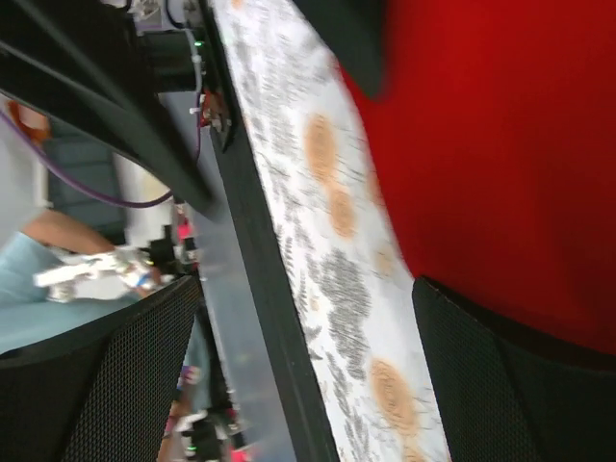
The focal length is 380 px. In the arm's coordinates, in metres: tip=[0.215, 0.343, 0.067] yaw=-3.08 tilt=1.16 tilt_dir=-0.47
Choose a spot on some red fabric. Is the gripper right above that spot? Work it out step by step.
Red fabric: pixel (491, 127)
Spot straight below the gripper: (410, 257)
Gap right in the image ~ 0.040 m
Gap up in the image ~ 0.062 m
Image right, in the arm's axes = (cos(yaw), sin(yaw)) = (cos(-3.08), sin(-3.08)) = (-0.998, -0.062)
Image up, in the arm's axes = (-sin(yaw), cos(yaw)) = (0.062, -0.998)
Move = gap right * image right + gap up * image up = 0.040 * (-0.998, -0.062) + 0.062 * (0.062, -0.998) = (-0.036, -0.064) m
Goal = tip + move = (0.215, 0.343) + (-0.036, -0.064) = (0.179, 0.279) m
Distance to move = sqrt((-0.036)**2 + (-0.064)**2) = 0.073 m
Lined up (within 0.02 m)? 0.073 >= 0.02, so no
